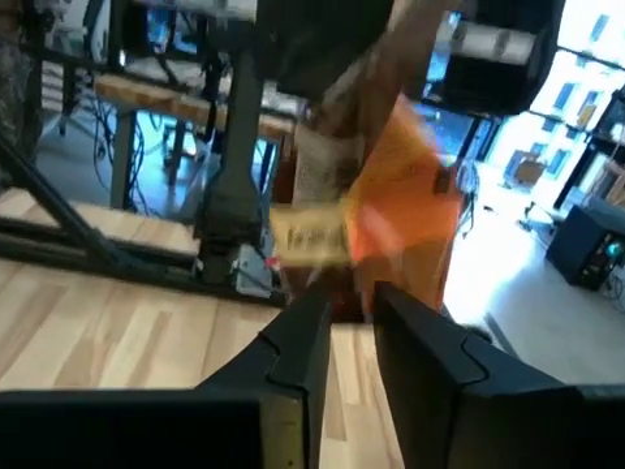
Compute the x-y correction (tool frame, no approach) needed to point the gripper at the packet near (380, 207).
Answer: 0.2 inches right, then 1.0 inches up.
